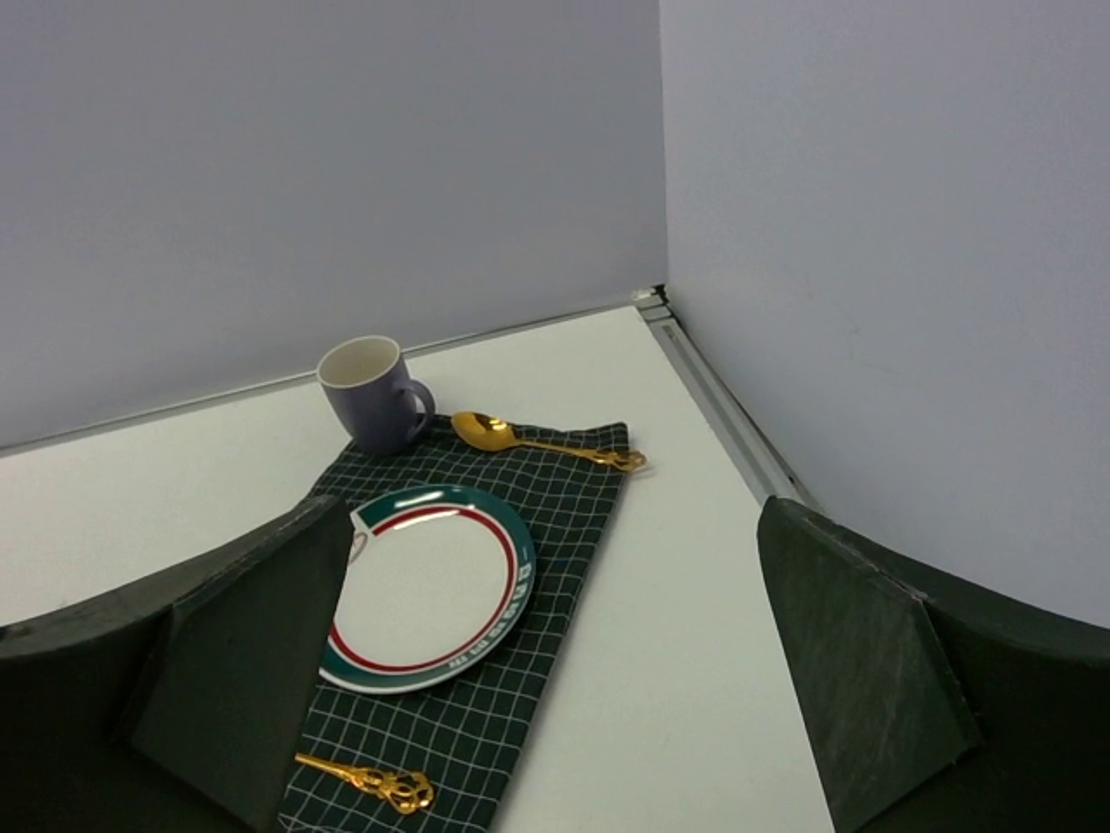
(1) For the mug, is its width over 5 centimeters? (yes/no)
Solution: yes
(2) Does the plate or the spoon at column 483, row 432 sit farther from the camera?
Solution: the spoon
(3) Okay, and how long is the mug? Answer in cm.
Solution: 11.8 centimeters
(4) Depth reading at the mug? Answer in cm.
Solution: 62.3 centimeters
(5) Report the point-to-point distance between the spoon at column 483, row 432 and the plate at column 441, row 568. Answer in cm.
Solution: 15.5 centimeters
